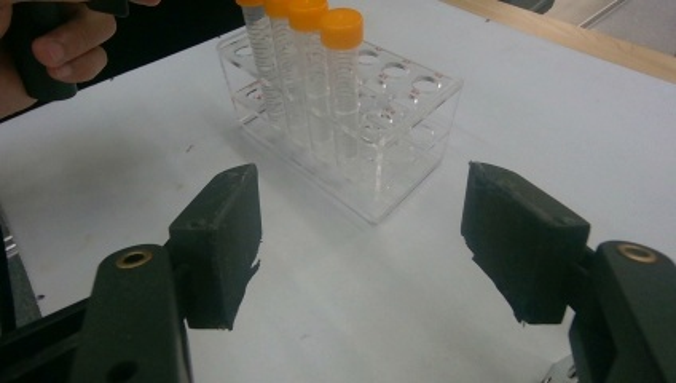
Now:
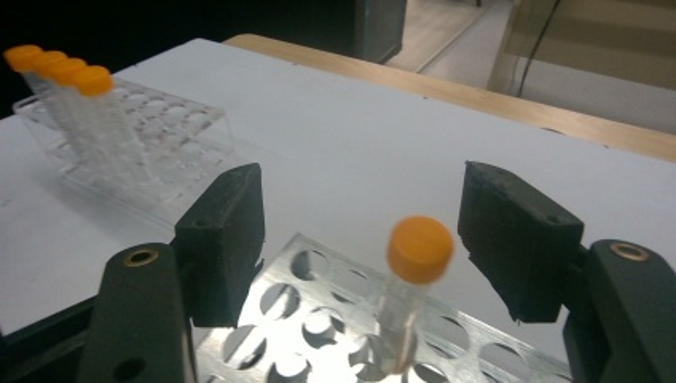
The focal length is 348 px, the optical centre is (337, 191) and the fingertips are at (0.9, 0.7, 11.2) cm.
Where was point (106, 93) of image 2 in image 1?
[353, 46]
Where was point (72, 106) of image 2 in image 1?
[290, 54]
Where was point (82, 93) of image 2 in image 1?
[322, 42]
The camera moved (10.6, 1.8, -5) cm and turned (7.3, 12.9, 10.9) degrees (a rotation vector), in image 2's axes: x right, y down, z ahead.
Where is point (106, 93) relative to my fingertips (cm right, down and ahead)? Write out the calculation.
In image 1: (353, 46)
Lens distortion: small
Corrected for the turn = (353, 46) rotated by (-7.3, -12.9, -10.9) degrees = (252, 100)
Parallax in x = 252 - 106 = 146 px
Pixels from centre = 252 - 337 = -85 px
Depth = (focal length × move right - pixels from centre × move ahead) / parallax = (348 × 10.6 - (-85) × (-5)) / 146 = (3688.8 - 425) / 146 = 3263.8 / 146 = 22.4 cm
Right of the camera ≈ -15.1 cm
Down from the camera ≈ -6.3 cm
Offset = (right, down, depth) - fingertips = (-15.1, -6.3, 22.4) - (0.9, 0.7, 11.2) = (-16.0, -7.0, 11.2) cm
Between the fingers? no
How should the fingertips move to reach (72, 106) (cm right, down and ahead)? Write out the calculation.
In image 1: (290, 54)
Lens distortion: small
Corrected for the turn = (290, 54) rotated by (-7.3, -12.9, -10.9) degrees = (188, 115)
Parallax in x = 188 - 72 = 116 px
Pixels from centre = 188 - 337 = -149 px
Depth = (focal length × move right - pixels from centre × move ahead) / parallax = (348 × 10.6 - (-149) × (-5)) / 116 = (3688.8 - 745) / 116 = 2943.8 / 116 = 25.4 cm
Right of the camera ≈ -19.6 cm
Down from the camera ≈ -6.3 cm
Offset = (right, down, depth) - fingertips = (-19.6, -6.3, 25.4) - (0.9, 0.7, 11.2) = (-20.5, -7.0, 14.2) cm
Between the fingers? no
